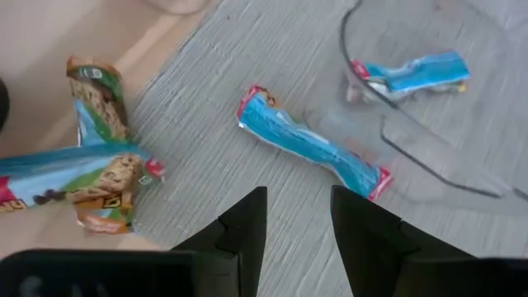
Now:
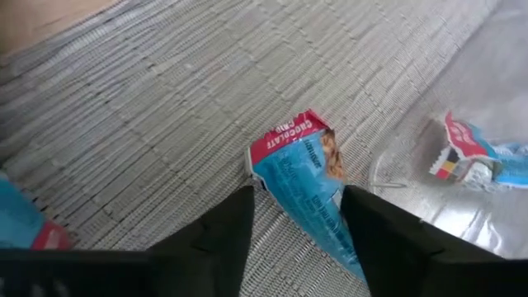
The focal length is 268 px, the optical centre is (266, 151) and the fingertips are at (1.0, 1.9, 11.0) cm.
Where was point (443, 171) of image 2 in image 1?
[354, 96]
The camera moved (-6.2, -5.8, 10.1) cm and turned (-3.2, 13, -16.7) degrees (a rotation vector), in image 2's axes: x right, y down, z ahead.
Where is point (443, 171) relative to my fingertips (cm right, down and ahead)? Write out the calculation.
In image 1: (354, 96)
Lens distortion: small
Corrected for the turn = (354, 96) rotated by (3.2, -13, 16.7) degrees = (305, 102)
Disparity in x = 305 − 443 = -138 px
Pixels from centre = 305 − 266 = 39 px
Depth = (focal length × move right − pixels from centre × move ahead) ÷ disparity = (268 × (-6.2) − 39 × 10.1) ÷ (-138) = (-1661.6 − 393.9) ÷ (-138) = -2055.5 ÷ (-138) = 14.9 cm
Right of the camera ≈ 10.0 cm
Down from the camera ≈ 1.1 cm
Offset = (right, down, depth) − fingertips = (10.0, 1.1, 14.9) − (1.0, 1.9, 11.0) = (9.0, -0.8, 3.9) cm
Between the fingers? no
